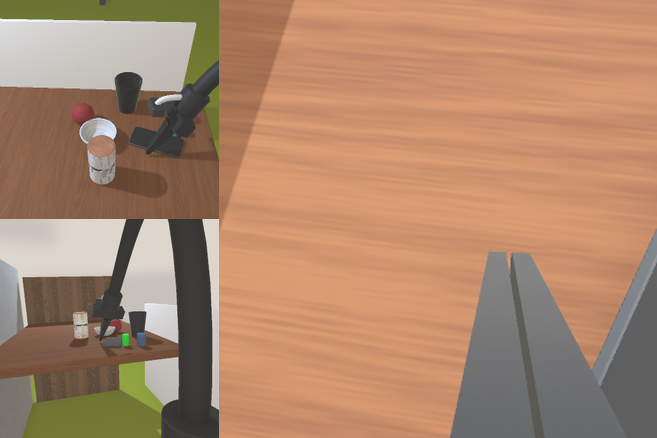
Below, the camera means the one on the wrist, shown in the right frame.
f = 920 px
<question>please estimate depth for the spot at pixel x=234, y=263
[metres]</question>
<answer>0.163</answer>
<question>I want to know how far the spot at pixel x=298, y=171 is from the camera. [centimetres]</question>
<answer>16.4</answer>
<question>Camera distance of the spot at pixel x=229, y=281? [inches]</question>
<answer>6.4</answer>
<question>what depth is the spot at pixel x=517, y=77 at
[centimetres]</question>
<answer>16.0</answer>
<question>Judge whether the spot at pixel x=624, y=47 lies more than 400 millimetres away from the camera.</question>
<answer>No.</answer>
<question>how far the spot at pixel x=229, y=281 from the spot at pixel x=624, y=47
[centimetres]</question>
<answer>8.0</answer>
